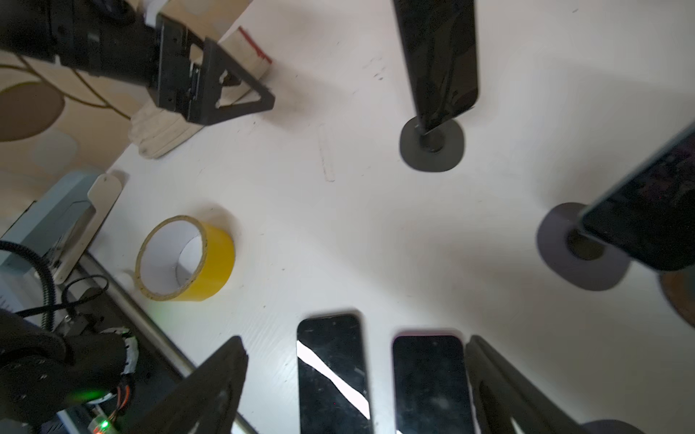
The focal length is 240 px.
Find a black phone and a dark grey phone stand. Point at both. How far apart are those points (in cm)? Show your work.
Black phone: pixel (430, 383), depth ~ 23.2 cm
Dark grey phone stand: pixel (430, 151), depth ~ 30.8 cm
Difference across the image ~ 22.6 cm
Depth difference = 30.8 - 23.2 = 7.6 cm
Straight-line distance = sqrt(difference across the image**2 + depth difference**2) = sqrt(22.6**2 + 7.6**2) = 23.8 cm
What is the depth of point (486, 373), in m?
0.084
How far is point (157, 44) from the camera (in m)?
0.212
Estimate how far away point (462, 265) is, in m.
0.264
